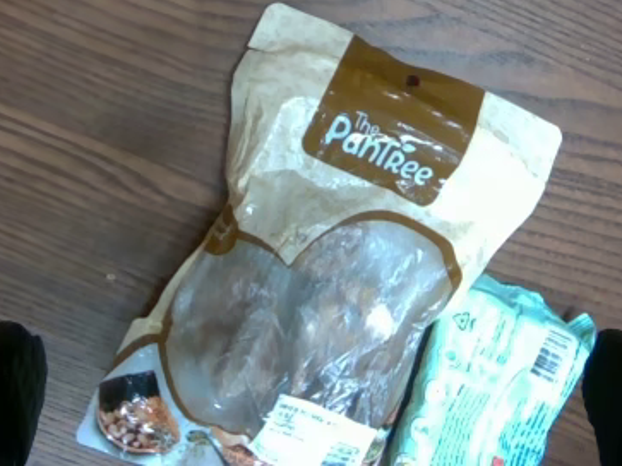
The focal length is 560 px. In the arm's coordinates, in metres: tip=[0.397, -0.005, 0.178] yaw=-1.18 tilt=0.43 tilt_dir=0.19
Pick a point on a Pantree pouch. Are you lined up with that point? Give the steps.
Pantree pouch: at (386, 165)
Where the gripper would land: (272, 224)
Gap right in the image ≈ 0.052 m
Gap up in the image ≈ 0.025 m
Image right, in the arm's axes = (cos(yaw), sin(yaw)) = (cos(-1.18), sin(-1.18)) = (0.381, -0.925)
Image up, in the arm's axes = (-sin(yaw), cos(yaw)) = (0.925, 0.381)
Move = gap right × image right + gap up × image up = 0.052 × (0.381, -0.925) + 0.025 × (0.925, 0.381) = (0.043, -0.039) m
New position = tip + move = (0.397, -0.005) + (0.043, -0.039) = (0.440, -0.044) m
Length of the move = √(0.043² + (-0.039)²) = 0.058 m
Lined up (within 0.02 m)? 0.058 ≥ 0.02, so no
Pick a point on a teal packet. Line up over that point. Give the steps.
Teal packet: at (504, 355)
Where the gripper would land: (272, 224)
Gap right in the image ≈ 0.115 m
Gap up in the image ≈ -0.068 m
Image right, in the arm's axes = (cos(yaw), sin(yaw)) = (cos(-1.18), sin(-1.18)) = (0.381, -0.925)
Image up, in the arm's axes = (-sin(yaw), cos(yaw)) = (0.925, 0.381)
Move = gap right × image right + gap up × image up = 0.115 × (0.381, -0.925) + (-0.068) × (0.925, 0.381) = (-0.019, -0.132) m
New position = tip + move = (0.397, -0.005) + (-0.019, -0.132) = (0.378, -0.137) m
Length of the move = √((-0.019)² + (-0.132)²) = 0.133 m
Lined up to begin with (within 0.02 m)? 0.133 ≥ 0.02, so no
